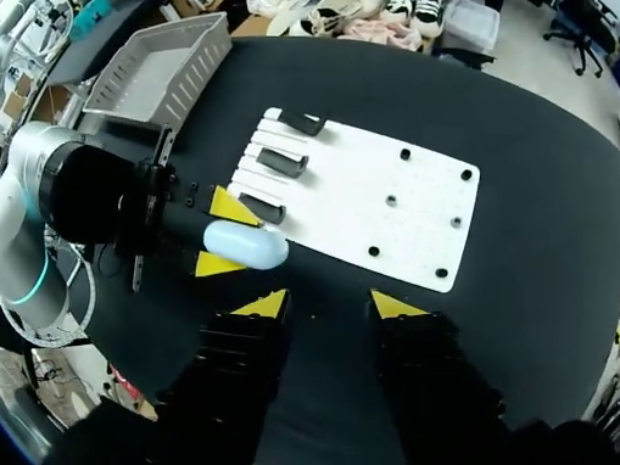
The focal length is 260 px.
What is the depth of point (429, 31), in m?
0.634
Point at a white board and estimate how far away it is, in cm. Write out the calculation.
Location: (341, 216)
Endpoints: (334, 257), (375, 134)
Apparent size = √((375 - 334)² + (257 - 134)²) = 130 px
Actual size ≈ 15.6 cm
Depth = focal length · actual size / apparent size = 260 · 15.6 / 130 = 31.2 cm
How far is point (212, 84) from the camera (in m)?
0.394
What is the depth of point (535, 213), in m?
0.262
